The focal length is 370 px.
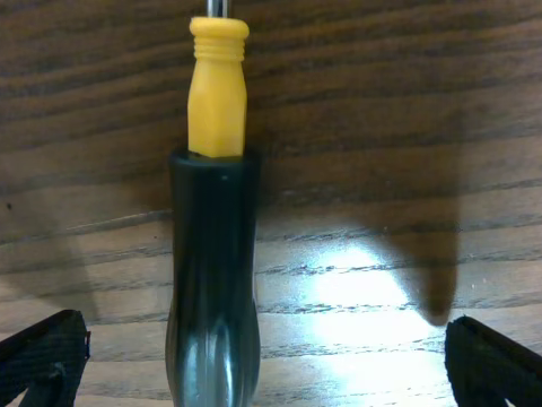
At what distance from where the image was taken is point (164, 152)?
0.084 meters

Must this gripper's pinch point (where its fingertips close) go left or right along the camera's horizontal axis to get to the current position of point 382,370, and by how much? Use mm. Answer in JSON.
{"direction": "right", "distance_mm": 35}

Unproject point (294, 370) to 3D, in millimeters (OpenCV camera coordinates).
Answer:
(7, 50, 110)

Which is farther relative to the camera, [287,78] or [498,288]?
[498,288]

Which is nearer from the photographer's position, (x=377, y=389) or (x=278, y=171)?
(x=278, y=171)

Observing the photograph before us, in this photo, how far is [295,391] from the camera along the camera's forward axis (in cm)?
11.4

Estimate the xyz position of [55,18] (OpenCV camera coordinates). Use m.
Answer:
(-0.044, -0.038, 0.073)

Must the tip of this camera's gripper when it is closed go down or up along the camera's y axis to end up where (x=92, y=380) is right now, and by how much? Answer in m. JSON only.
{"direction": "down", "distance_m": 0.022}

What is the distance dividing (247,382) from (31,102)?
82 mm

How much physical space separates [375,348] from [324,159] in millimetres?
59

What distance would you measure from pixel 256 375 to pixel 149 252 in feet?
0.139

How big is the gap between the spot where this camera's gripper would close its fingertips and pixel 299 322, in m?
0.012

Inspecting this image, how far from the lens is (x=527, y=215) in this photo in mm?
89

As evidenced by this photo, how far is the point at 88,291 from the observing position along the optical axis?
0.100 meters

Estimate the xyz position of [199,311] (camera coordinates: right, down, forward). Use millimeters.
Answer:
(-16, 24, 80)

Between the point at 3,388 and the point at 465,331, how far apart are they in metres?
0.097

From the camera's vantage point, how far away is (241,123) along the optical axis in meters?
0.072

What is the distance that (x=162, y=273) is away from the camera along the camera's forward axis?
0.097m

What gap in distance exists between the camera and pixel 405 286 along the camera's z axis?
0.098 metres

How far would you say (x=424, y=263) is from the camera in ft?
0.312

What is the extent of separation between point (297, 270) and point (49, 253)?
0.215ft

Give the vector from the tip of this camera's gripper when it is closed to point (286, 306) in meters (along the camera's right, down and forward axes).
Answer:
(0.006, -0.005, 0.006)

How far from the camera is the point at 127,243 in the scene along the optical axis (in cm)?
9.4

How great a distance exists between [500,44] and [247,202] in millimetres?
61

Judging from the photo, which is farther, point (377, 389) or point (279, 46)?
point (377, 389)
